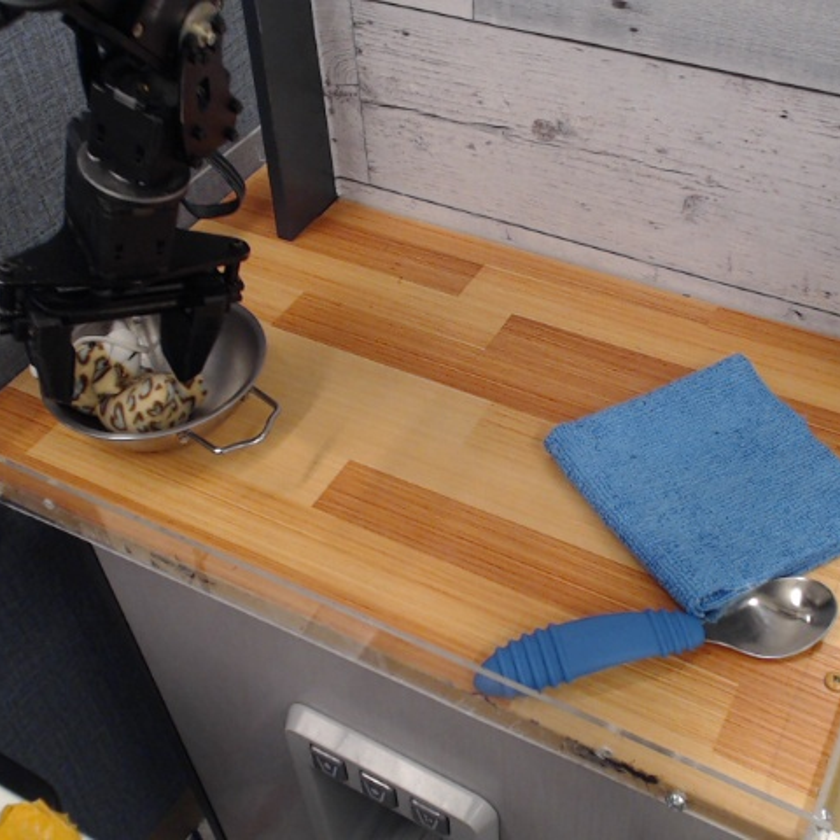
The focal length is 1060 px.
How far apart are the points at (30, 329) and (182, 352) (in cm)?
7.1
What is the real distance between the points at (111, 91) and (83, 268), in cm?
7.8
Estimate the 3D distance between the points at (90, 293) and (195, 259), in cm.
4.4
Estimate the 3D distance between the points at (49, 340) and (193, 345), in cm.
6.3
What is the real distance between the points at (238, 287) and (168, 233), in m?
0.056
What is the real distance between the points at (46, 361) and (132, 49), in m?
0.150
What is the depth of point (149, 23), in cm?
32.4
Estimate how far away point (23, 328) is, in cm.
41.8
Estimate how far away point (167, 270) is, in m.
0.426
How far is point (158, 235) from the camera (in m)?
0.410
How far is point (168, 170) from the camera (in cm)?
38.9
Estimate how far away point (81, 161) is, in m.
0.386
